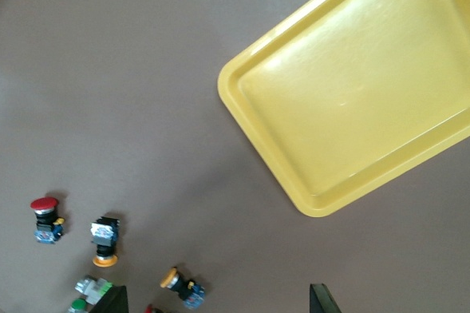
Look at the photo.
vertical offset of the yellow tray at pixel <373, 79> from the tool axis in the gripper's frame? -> 165 millimeters up
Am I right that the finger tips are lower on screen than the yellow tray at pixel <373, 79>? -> yes
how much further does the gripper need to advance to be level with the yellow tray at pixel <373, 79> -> 279 millimeters
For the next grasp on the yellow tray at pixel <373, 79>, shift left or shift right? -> right
